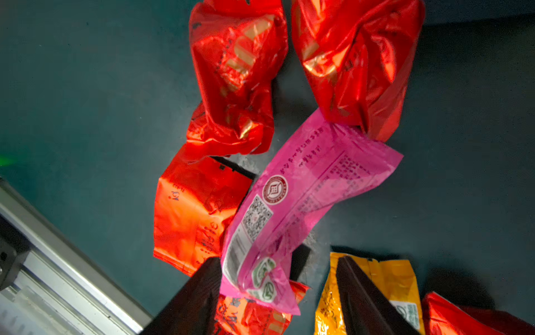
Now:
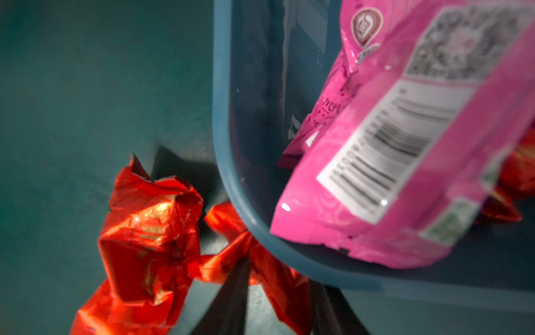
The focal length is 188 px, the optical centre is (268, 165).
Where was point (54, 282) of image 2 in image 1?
[124, 174]
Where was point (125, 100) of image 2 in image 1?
out of view
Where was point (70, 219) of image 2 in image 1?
[127, 107]
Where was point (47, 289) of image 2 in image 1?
[119, 181]
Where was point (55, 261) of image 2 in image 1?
[121, 152]
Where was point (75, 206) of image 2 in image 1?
[130, 91]
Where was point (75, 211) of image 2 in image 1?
[131, 97]
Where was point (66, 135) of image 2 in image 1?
[106, 10]
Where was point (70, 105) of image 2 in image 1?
out of view
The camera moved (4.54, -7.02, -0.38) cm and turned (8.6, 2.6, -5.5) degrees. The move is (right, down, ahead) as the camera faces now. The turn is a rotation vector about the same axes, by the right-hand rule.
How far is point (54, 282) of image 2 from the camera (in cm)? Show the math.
In image 1: (124, 174)
Lens distortion: small, but non-square pixels can throw off triangulation
Estimated depth ≈ 15.0 cm
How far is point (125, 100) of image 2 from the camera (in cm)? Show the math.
In image 1: out of view, so can't triangulate
Estimated depth ≈ 14.0 cm
